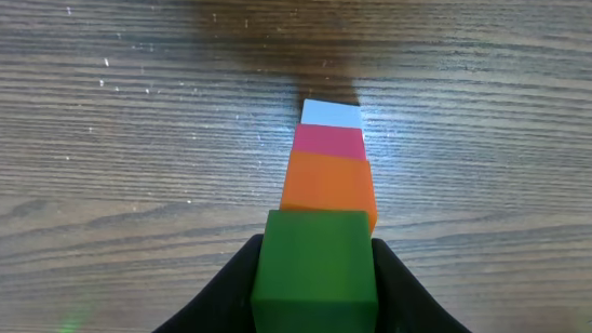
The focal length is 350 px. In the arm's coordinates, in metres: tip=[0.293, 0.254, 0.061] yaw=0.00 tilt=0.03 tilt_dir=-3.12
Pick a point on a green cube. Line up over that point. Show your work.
Green cube: pixel (315, 255)
Spot straight below the gripper: (323, 132)
Error right in the image: about 0.000 m
Error up in the image: about 0.014 m (as if seen from straight overhead; perspective puts the point's pixel below the landing spot)
Image right, in the arm's axes = (cos(yaw), sin(yaw)) = (cos(0.00), sin(0.00)) = (1.000, 0.000)
Image up, in the arm's axes = (-sin(yaw), cos(yaw)) = (0.000, 1.000)
Move = error right * image right + error up * image up = 0.000 * (1.000, 0.000) + 0.014 * (0.000, 1.000) = (0.000, 0.014) m
Target = tip + move = (0.293, 0.254) + (0.000, 0.014) = (0.293, 0.268) m
Length of the move = sqrt(0.000^2 + 0.014^2) = 0.014 m
Lined up before the move (within 0.02 m)? 0.014 < 0.02, so yes
